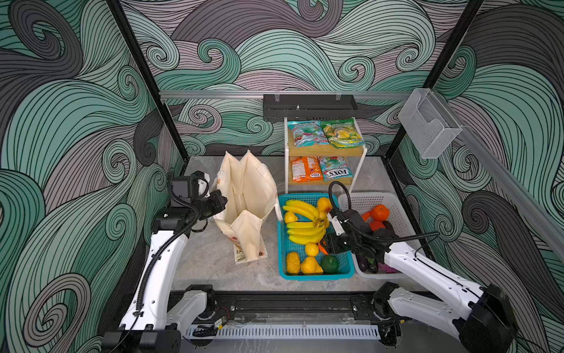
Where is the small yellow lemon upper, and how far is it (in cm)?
(289, 217), 93.9 cm
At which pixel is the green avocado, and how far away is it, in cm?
(329, 264), 80.0 cm
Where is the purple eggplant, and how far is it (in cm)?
(363, 265), 79.8 cm
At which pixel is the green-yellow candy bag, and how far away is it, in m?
(341, 134), 0.792 m
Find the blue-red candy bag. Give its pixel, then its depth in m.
(304, 133), 0.793 m
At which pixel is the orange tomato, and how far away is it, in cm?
(379, 213), 93.3 cm
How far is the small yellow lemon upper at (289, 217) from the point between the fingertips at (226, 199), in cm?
31.6
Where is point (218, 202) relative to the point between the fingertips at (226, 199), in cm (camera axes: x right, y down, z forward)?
0.2, -0.5, -10.8
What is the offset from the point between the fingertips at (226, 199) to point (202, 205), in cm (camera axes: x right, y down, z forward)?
-3.1, -0.2, -14.6
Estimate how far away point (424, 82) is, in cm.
93.9
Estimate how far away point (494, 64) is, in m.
0.67
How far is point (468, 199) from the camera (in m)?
0.76
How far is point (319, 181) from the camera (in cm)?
91.5
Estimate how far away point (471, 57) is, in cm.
74.7
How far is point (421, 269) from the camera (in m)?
0.48
